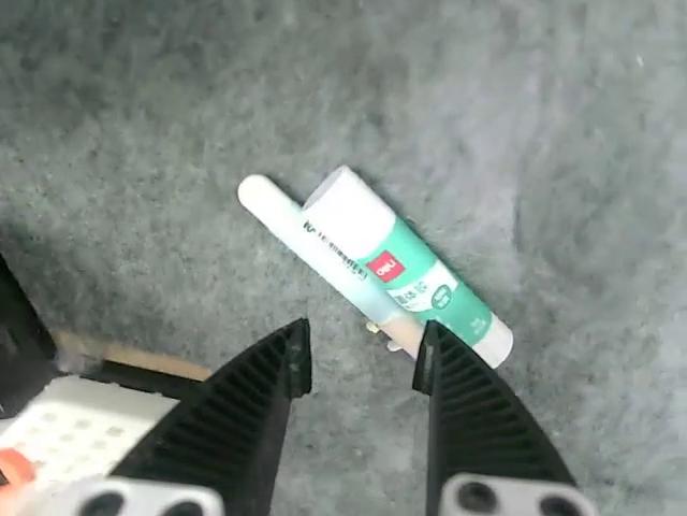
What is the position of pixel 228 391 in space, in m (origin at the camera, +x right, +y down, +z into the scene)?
(-0.027, 0.028, 0.103)

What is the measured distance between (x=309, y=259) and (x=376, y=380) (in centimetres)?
5.7

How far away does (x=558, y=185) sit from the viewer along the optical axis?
0.15 meters

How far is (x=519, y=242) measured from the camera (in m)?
0.16

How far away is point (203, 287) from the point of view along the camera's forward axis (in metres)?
0.17

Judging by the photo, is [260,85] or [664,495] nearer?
[260,85]

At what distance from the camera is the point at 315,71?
5.49 inches

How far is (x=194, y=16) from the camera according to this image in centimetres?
13.3

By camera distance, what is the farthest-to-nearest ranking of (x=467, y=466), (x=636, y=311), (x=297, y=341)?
1. (x=636, y=311)
2. (x=297, y=341)
3. (x=467, y=466)

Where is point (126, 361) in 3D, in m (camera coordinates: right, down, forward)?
(-0.083, 0.038, 0.177)

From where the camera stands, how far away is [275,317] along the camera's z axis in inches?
6.70

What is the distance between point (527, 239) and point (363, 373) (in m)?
0.08

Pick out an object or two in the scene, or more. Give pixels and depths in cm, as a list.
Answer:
- glue stick (419,270): 14.8 cm
- thinner white stick (269,210): 14.8 cm

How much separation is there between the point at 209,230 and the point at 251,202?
0.066 feet

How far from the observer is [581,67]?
0.14 m

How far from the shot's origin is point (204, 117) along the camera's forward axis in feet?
0.47

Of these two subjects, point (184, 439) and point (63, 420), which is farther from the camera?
point (63, 420)

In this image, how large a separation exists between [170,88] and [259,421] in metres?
0.10
